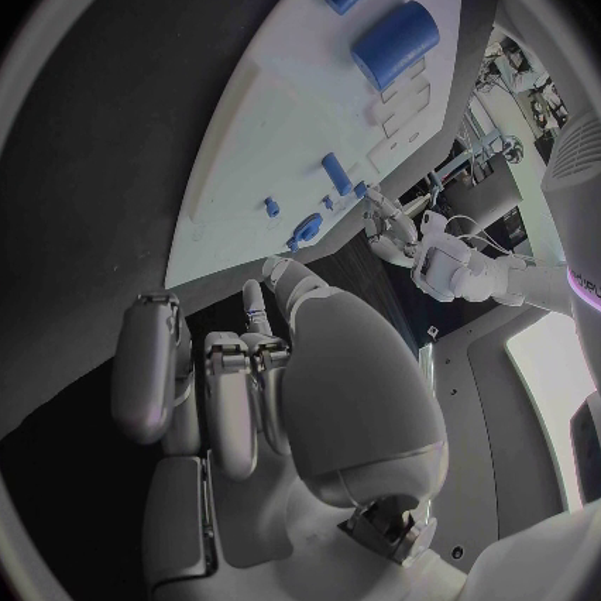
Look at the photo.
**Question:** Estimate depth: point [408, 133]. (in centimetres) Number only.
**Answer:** 21.7

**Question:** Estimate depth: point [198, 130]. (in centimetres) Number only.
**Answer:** 9.2

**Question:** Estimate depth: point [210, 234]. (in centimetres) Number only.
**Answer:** 17.7

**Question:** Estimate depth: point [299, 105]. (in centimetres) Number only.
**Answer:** 10.4

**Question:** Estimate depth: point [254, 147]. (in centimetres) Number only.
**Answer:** 11.0

